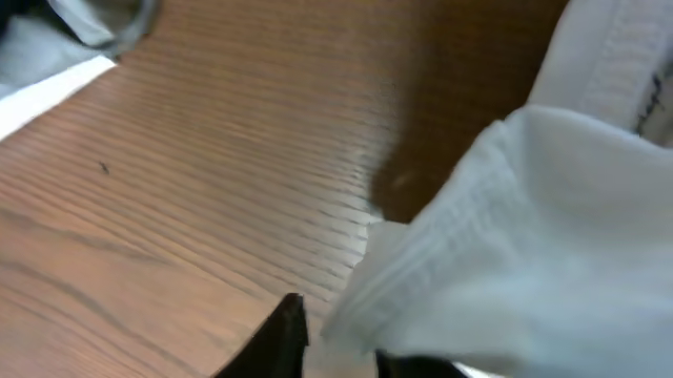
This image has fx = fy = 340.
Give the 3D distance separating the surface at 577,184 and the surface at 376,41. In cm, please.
7.4 centimetres.
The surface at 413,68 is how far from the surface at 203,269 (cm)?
13.5 centimetres.
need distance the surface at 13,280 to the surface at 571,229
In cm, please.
34.0 centimetres.
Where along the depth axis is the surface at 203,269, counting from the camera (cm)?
17.0 centimetres.
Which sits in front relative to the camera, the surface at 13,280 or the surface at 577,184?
The surface at 577,184.
